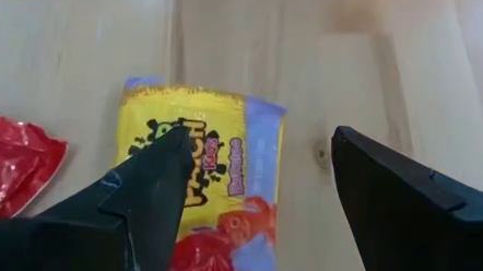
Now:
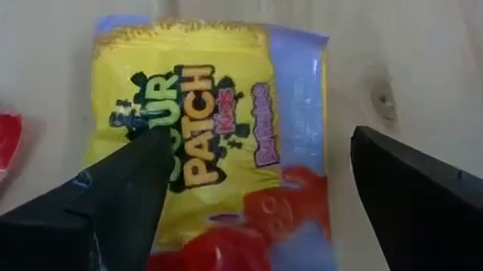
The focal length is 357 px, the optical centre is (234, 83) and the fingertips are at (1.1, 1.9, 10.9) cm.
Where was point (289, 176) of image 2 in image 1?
[249, 203]
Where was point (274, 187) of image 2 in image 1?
[239, 210]
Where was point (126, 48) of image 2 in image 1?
[145, 101]
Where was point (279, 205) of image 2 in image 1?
[241, 223]
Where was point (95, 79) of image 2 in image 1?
[121, 120]
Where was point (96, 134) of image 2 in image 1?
[117, 160]
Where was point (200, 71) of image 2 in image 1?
[196, 124]
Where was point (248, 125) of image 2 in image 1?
[225, 165]
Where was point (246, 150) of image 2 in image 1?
[222, 183]
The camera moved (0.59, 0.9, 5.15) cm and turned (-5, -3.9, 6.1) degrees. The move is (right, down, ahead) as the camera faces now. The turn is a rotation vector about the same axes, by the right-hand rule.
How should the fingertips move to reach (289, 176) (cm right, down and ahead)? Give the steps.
Match in image 1: (249, 203)
Lens distortion: small, but there's too little parallax to triangulate reliably
Depth ≈ 10.7 cm
Right of the camera = (x − centre x) × depth ÷ focal length = (289 − 234) × 10.7 ÷ 357 = 1.6 cm
Down from the camera = (y − centre y) × depth ÷ focal length = (176 − 83) × 10.7 ÷ 357 = 2.8 cm
From the fingertips = (right, down, depth) − fingertips = (1.6, 2.8, 10.7) − (1.1, 1.9, 10.9) = (0.5, 0.9, -0.2) cm
Would the fingertips close on that exact spot? yes
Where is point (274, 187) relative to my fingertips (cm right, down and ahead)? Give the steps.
Match in image 1: (239, 210)
Lens distortion: small
With the camera's turn undone = (239, 210) rotated by (5, 3.9, -6.1) degrees = (274, 174)
Disparity in y = 174 − 187 = -13 px
Pixels from centre = 174 − 83 = 91 px
Depth = (focal length × move down − pixels from centre × move ahead) ÷ disparity = (357 × 0.9 − 91 × 5.15) ÷ (-13) = (321.3 − 468.65) ÷ (-13) = -147.35 ÷ (-13) = 11.3 cm
Right of the camera = (x − centre x) × depth ÷ focal length = (274 − 234) × 11.3 ÷ 357 = 1.3 cm
Down from the camera = (y − centre y) × depth ÷ focal length = (187 − 83) × 11.3 ÷ 357 = 3.3 cm
From the fingertips = (right, down, depth) − fingertips = (1.3, 3.3, 11.3) − (1.1, 1.9, 10.9) = (0.2, 1.4, 0.4) cm
Would the fingertips close on that exact spot? maybe
